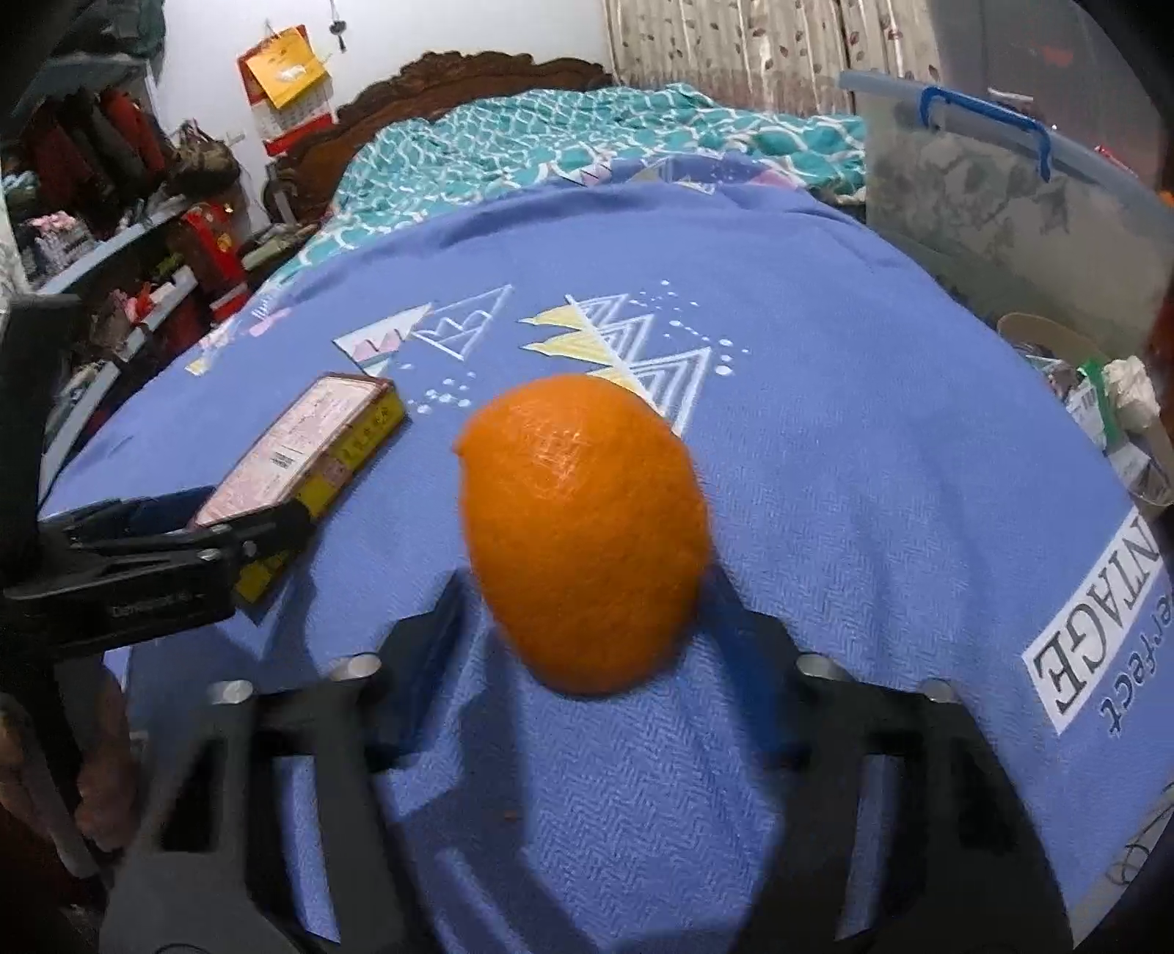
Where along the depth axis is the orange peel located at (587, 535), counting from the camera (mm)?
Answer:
The camera is 97 mm from the orange peel located at (587, 535).
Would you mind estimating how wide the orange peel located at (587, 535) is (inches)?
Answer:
I'd say 2.4 in.
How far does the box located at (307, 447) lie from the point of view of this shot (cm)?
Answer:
I'd estimate 17.0 cm.
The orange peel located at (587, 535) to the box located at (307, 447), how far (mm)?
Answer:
Estimated: 144 mm.
